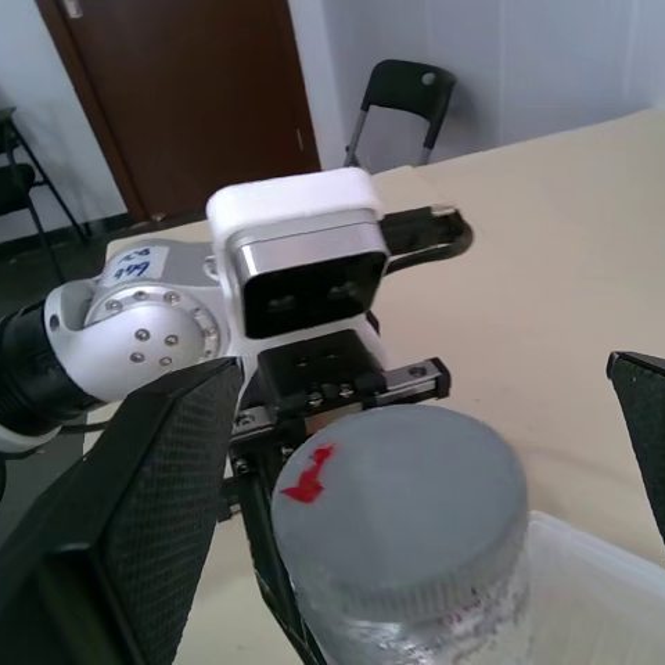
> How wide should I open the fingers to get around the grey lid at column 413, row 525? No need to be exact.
5 cm
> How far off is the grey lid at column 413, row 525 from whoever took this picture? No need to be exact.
10 cm
